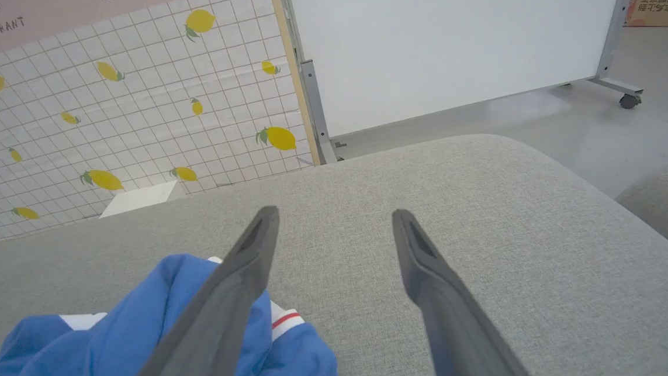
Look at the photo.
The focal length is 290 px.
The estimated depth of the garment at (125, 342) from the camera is 16.7 cm.
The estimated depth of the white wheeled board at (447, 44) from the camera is 99.0 cm.
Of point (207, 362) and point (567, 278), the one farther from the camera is point (567, 278).
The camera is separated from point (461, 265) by 25.7 cm.
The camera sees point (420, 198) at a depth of 33.3 cm.
